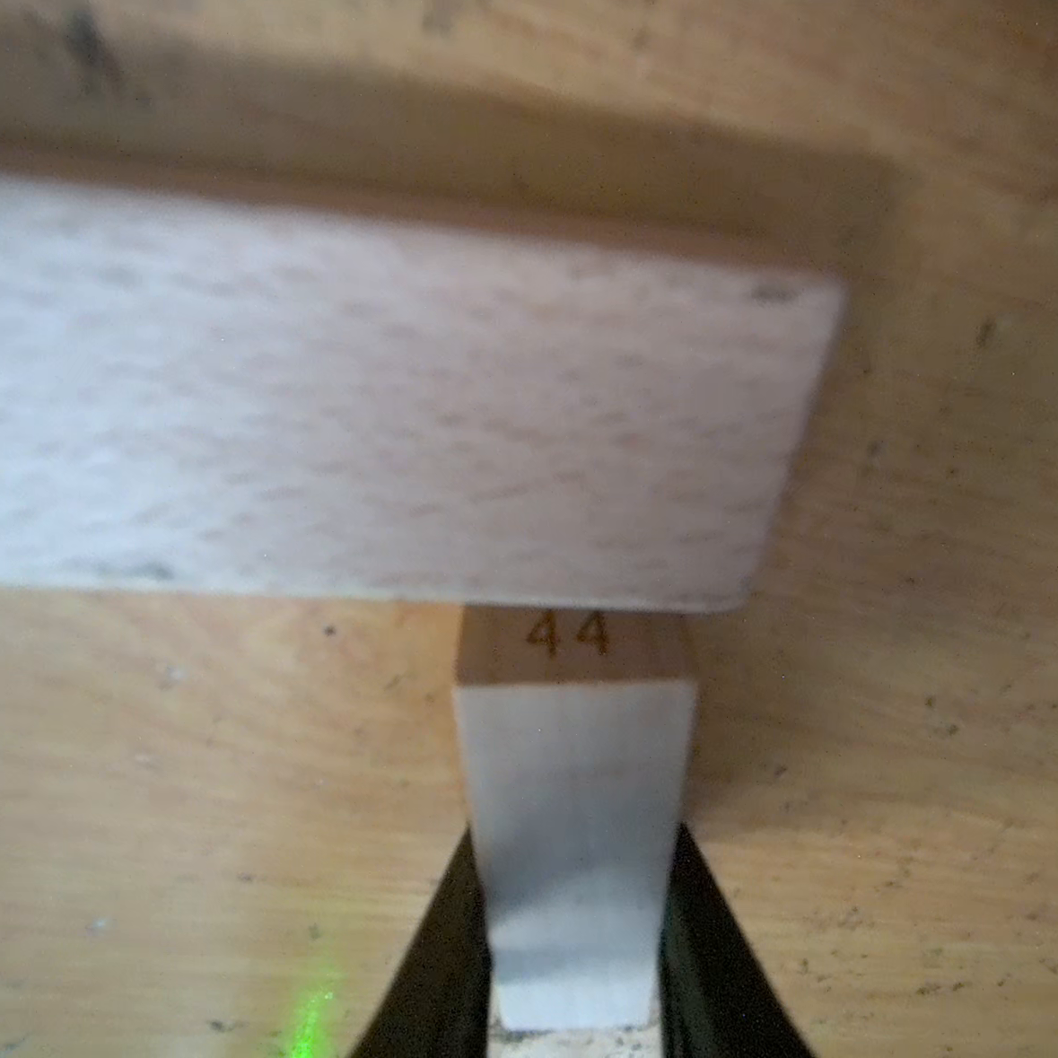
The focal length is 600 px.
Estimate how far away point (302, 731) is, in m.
0.079
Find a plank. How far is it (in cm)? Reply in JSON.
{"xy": [554, 853], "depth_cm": 7.0}
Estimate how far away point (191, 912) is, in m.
0.097
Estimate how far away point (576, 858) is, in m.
0.070
